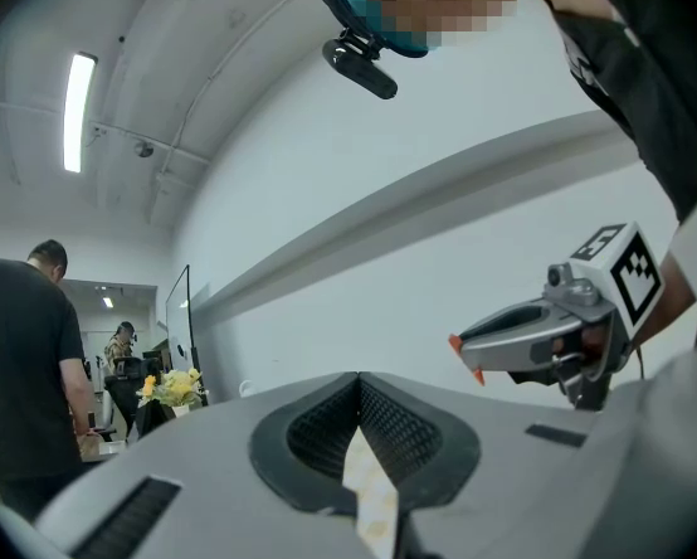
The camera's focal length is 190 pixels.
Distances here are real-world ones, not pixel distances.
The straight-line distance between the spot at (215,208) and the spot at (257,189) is 67 centimetres.
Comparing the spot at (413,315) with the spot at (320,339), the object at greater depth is the spot at (320,339).
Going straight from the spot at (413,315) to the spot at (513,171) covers 60 centimetres.
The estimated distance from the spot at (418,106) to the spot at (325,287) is 80 centimetres.
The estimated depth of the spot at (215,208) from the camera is 131 centimetres.
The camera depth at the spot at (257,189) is 95 centimetres.
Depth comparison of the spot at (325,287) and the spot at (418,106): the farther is the spot at (325,287).
